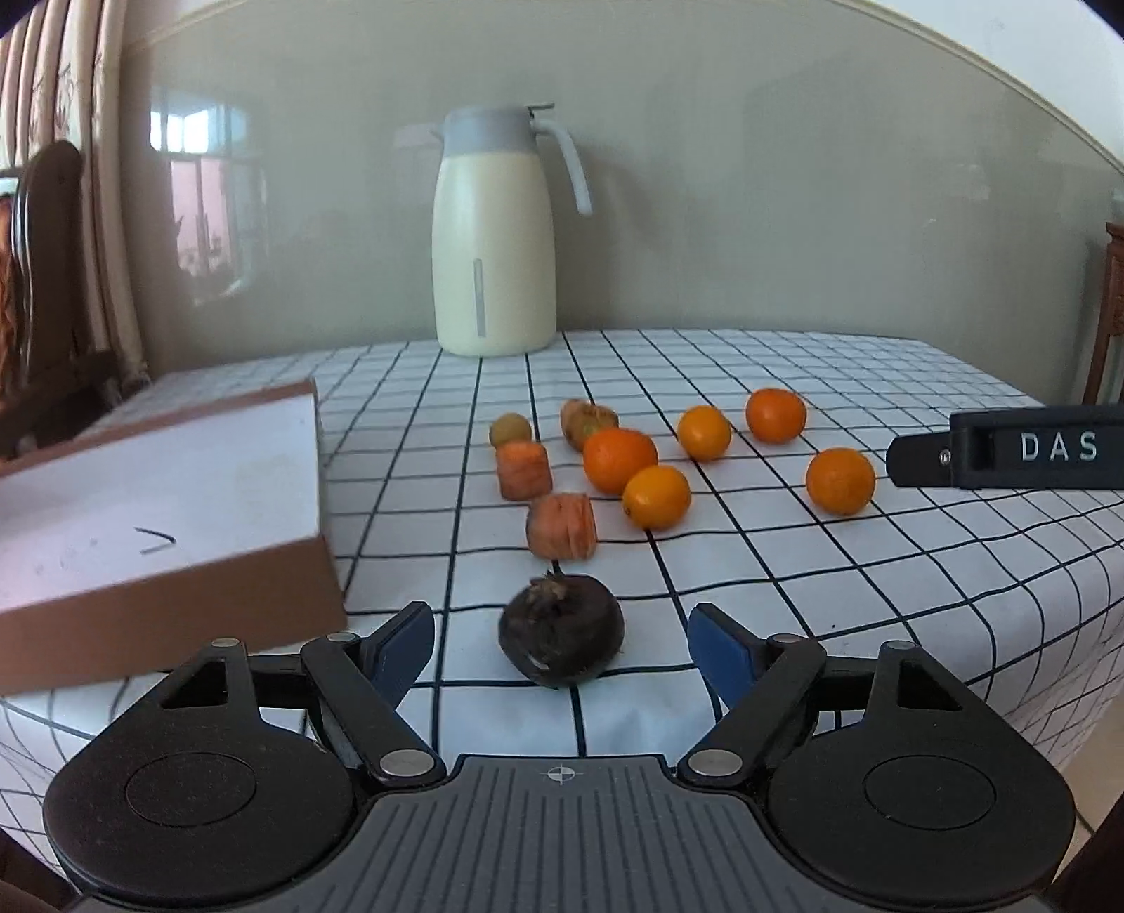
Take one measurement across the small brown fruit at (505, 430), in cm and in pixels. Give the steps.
Physical size ≈ 2.7 cm
Opposite edges: (489, 435), (530, 424)
Size in the image = sqrt((530 - 489)^2 + (435 - 424)^2) = 42 px
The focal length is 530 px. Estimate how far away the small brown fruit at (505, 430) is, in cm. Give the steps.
Depth = focal length * physical size / size in the image = 530 * 2.7 / 42 = 34.1 cm
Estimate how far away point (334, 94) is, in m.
0.483
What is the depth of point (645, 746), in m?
0.152
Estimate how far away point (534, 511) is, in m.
0.229
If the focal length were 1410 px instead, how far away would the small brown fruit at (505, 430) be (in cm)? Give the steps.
Depth = focal length * physical size / size in the image = 1410 * 2.7 / 42 = 90.6 cm
